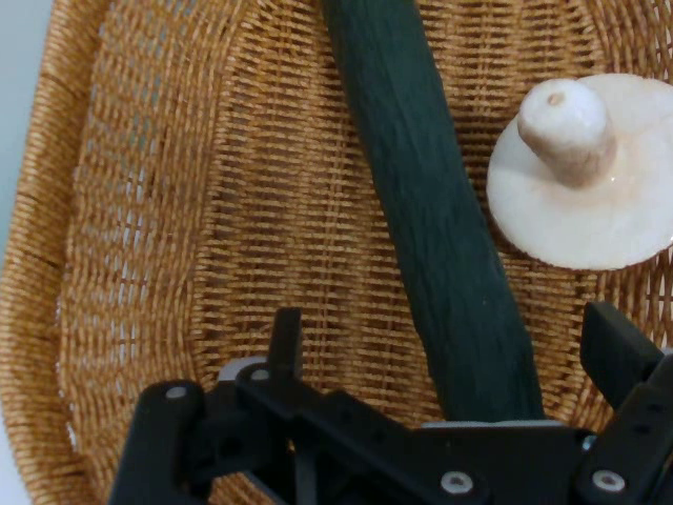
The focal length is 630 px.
Q1. What's the camera's distance to the spot at (x=130, y=110)? A rough figure will do.
A1. Around 27 cm.

Q2. Not the pixel distance, the real one: how far is the spot at (x=141, y=138) from the spot at (x=66, y=189)? A rough figure will do.
A2. Around 4 cm.

Q3. the depth at the spot at (x=553, y=467)? A rough figure will do.
A3. Around 11 cm.

Q4. From this vantage point, how far off is the spot at (x=141, y=138)? A rough figure will do.
A4. Around 27 cm.

